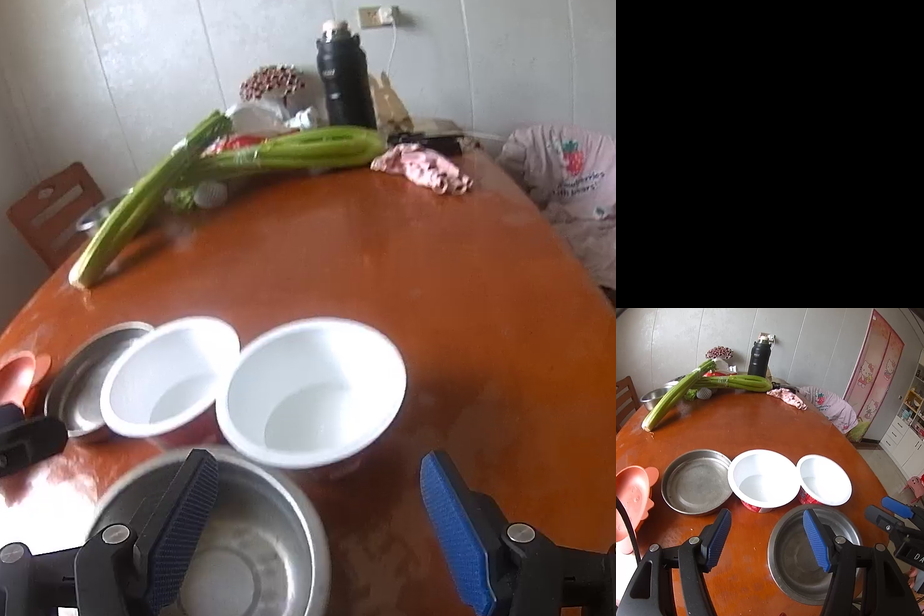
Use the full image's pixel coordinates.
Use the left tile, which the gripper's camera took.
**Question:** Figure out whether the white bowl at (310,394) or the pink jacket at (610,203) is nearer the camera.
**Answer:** the white bowl

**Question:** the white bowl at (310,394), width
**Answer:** roughly 108 mm

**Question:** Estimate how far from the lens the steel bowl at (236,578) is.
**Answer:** roughly 187 mm

